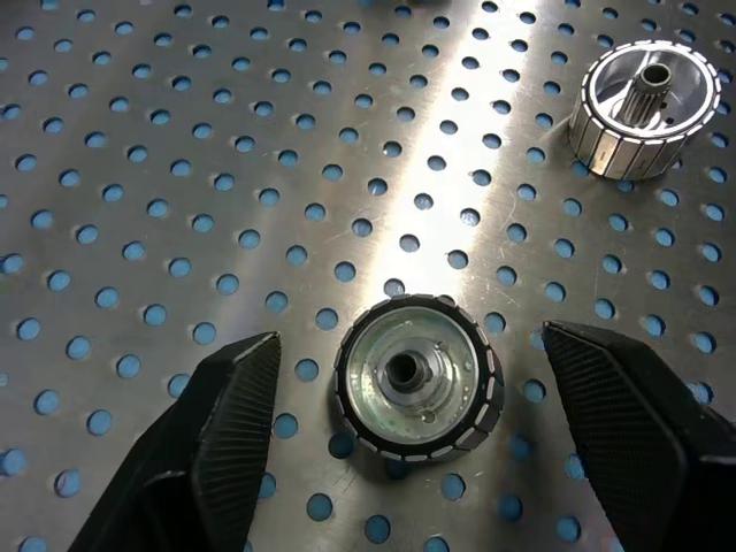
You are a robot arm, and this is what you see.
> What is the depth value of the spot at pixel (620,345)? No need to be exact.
That's 8 cm.
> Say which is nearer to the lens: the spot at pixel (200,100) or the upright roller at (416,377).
The upright roller at (416,377) is nearer the lens.
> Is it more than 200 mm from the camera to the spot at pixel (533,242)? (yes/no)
no
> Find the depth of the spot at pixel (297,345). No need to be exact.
Somewhere near 13 cm.
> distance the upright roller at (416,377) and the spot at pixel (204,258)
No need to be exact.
Around 8 cm.
